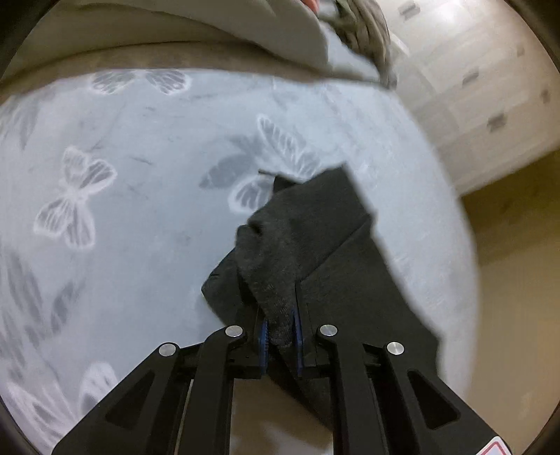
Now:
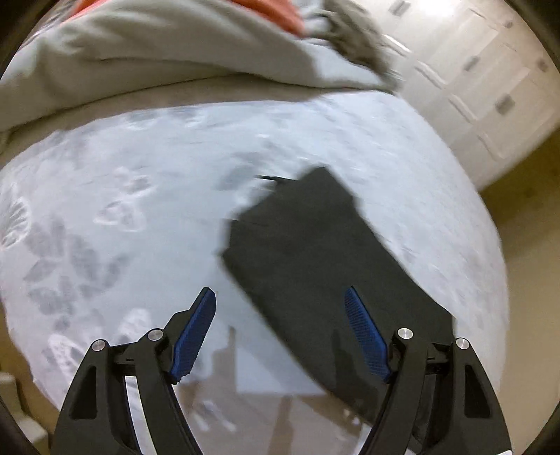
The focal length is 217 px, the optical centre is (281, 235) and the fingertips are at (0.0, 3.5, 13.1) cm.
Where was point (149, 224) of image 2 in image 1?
[105, 237]
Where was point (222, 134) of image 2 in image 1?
[211, 108]
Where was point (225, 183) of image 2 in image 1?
[212, 178]
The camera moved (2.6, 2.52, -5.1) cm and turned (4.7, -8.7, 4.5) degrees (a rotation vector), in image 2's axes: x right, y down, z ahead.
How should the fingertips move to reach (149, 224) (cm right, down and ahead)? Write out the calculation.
In image 1: (105, 237)
Lens distortion: too large to triangulate
Estimated depth ~ 15.4 cm
Right of the camera ~ -10.7 cm
Down from the camera ~ -0.9 cm
Offset = (right, down, depth) - fingertips = (-10.7, -0.9, 15.4) - (0.0, 3.5, 13.1) = (-10.7, -4.4, 2.3) cm
Between the fingers? no
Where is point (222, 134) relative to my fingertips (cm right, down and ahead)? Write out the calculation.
In image 1: (211, 108)
Lens distortion: too large to triangulate
Estimated depth ~ 23.1 cm
Right of the camera ~ -7.0 cm
Down from the camera ~ -12.0 cm
Offset = (right, down, depth) - fingertips = (-7.0, -12.0, 23.1) - (0.0, 3.5, 13.1) = (-7.0, -15.5, 10.0) cm
Between the fingers? no
